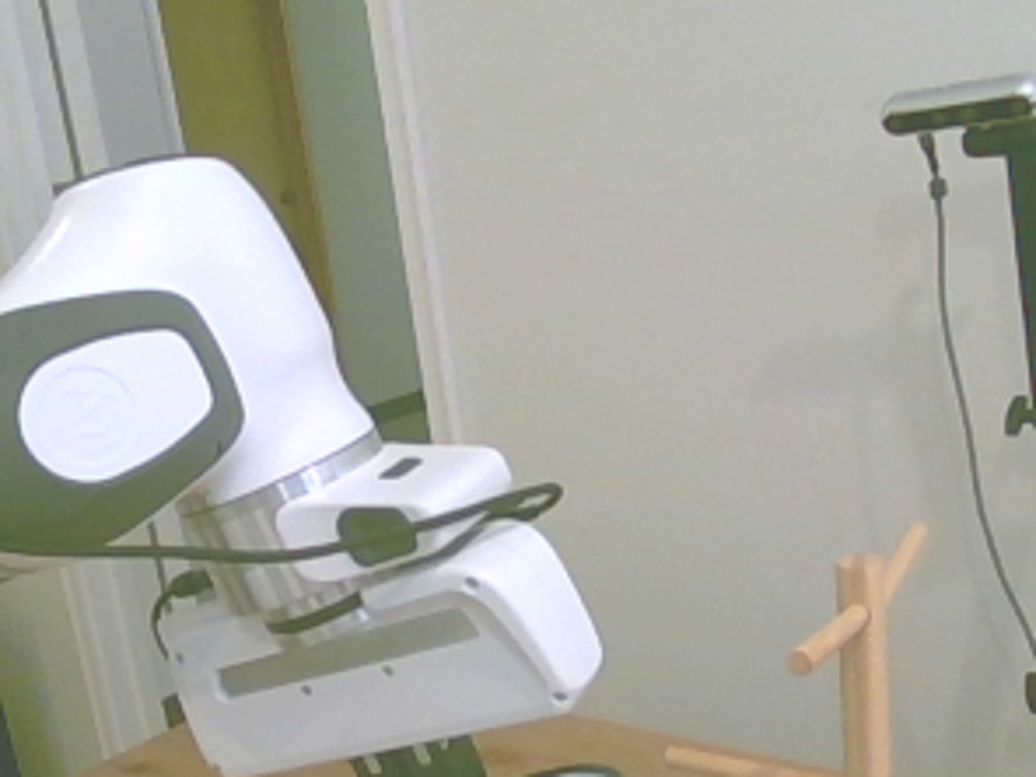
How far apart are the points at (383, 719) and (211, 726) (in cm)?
9.4
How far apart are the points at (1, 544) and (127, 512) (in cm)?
4.3
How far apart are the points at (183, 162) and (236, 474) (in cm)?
11.9
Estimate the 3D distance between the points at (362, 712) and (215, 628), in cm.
7.6
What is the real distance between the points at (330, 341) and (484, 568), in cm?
11.7
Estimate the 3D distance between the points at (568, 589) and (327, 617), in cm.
9.7
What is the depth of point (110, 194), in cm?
50.8
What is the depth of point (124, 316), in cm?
47.6
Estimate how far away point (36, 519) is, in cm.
46.1
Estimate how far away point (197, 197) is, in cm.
51.9
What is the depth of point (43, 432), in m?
0.455
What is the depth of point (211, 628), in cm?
59.6
